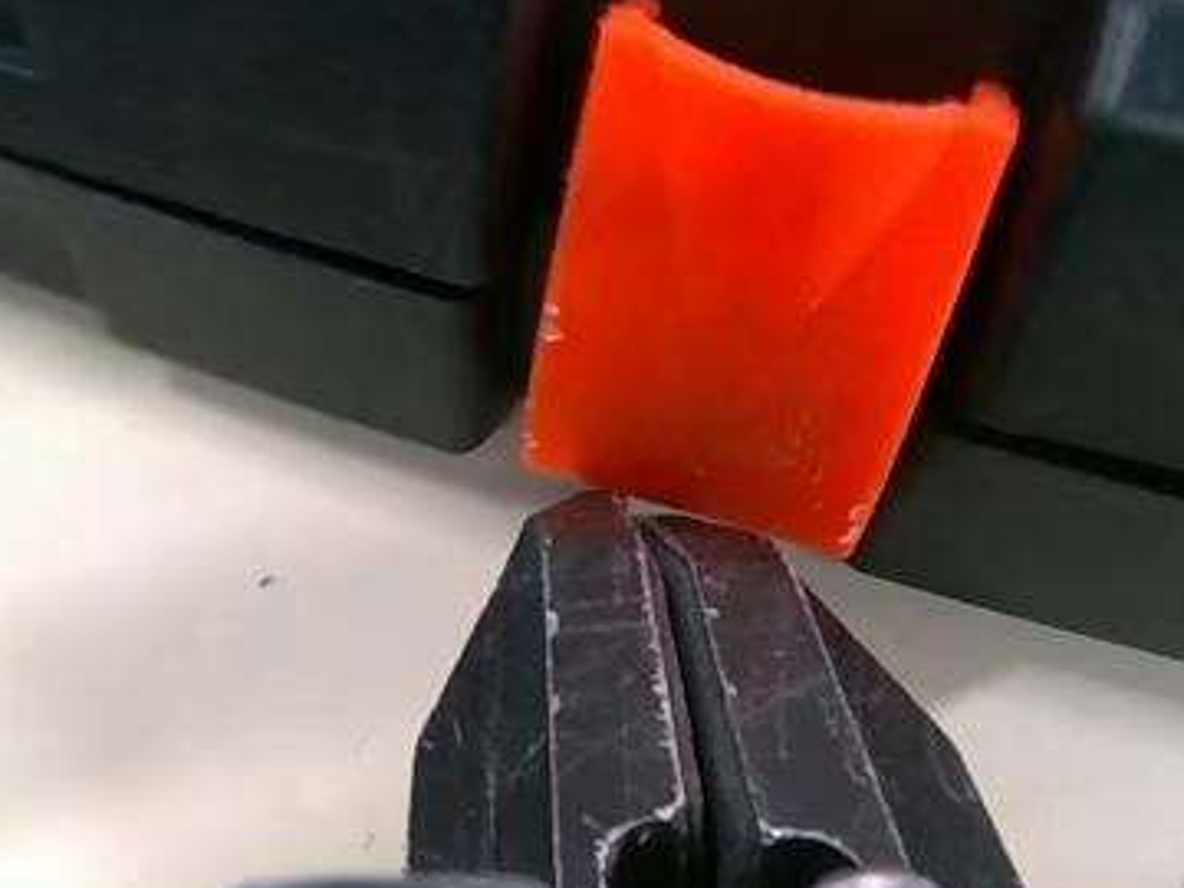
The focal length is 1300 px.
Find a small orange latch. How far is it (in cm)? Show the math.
Location: (761, 310)
Edge pixels: (557, 231), (947, 327)
Apparent span = sqrt((947 - 557)^2 + (327 - 231)^2) = 402 px
Actual span: about 2.7 cm
Depth = focal length * actual span / apparent span = 1300 * 2.7 / 402 = 8.7 cm
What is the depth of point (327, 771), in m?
0.11
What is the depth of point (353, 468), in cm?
12.2
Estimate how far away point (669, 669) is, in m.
0.07
